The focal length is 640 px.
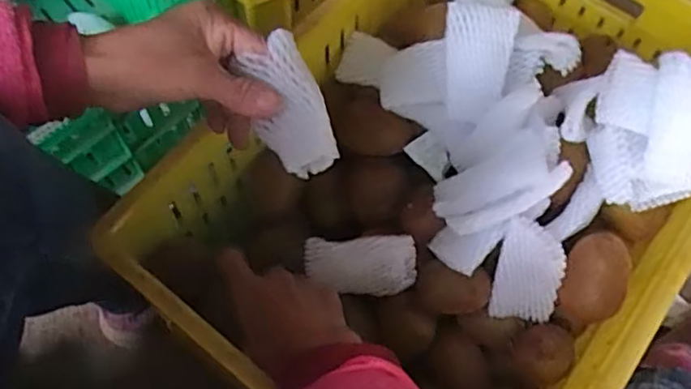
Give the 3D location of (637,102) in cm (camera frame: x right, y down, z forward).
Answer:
(21.6, -6.8, 47.6)

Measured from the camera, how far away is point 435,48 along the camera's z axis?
1.752ft

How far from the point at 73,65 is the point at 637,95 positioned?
0.39m

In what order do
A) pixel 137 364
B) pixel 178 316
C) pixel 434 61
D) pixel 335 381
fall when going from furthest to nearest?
pixel 137 364
pixel 434 61
pixel 178 316
pixel 335 381

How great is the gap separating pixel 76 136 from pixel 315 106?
287 millimetres

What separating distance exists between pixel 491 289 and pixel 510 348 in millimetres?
50

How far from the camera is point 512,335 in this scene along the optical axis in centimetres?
52.2

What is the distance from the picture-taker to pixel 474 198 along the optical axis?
1.569ft

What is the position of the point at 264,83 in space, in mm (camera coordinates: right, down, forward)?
(-51, -70, 407)

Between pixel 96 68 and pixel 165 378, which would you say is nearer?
pixel 96 68

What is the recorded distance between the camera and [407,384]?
368 millimetres

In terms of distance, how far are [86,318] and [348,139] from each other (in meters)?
0.37

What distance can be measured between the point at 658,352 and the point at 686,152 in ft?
0.77

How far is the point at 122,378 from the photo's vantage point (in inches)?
28.79

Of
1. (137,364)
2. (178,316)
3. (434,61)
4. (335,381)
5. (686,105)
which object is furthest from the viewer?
(137,364)

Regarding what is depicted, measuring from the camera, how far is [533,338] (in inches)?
20.04

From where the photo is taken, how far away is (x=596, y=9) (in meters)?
0.64

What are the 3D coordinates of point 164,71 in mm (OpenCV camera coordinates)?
(-107, -73, 379)

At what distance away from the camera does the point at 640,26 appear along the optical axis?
2.040ft

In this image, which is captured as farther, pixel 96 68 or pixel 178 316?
pixel 178 316

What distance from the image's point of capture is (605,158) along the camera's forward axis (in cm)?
49.2

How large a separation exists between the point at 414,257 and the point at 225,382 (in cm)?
34.3

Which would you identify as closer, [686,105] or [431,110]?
[686,105]
